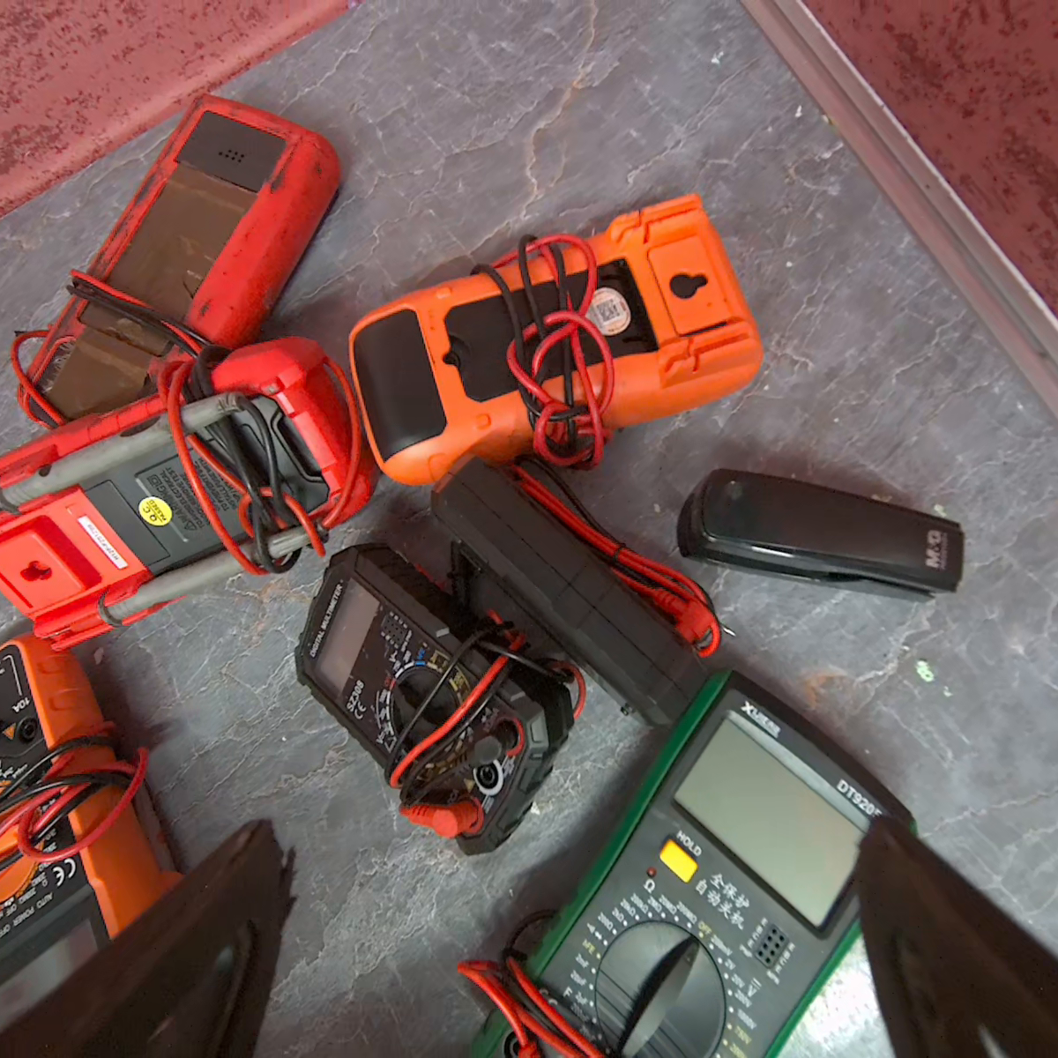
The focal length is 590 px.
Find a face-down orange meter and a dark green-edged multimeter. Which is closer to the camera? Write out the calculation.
Face-down orange meter: pixel (461, 380), depth ≈ 24.1 cm
Dark green-edged multimeter: pixel (703, 935), depth ≈ 20.8 cm
Comparison: 20.8 < 24.1
Answer: dark green-edged multimeter
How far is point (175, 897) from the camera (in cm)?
7.6
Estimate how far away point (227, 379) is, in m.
0.227
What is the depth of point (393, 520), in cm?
29.4
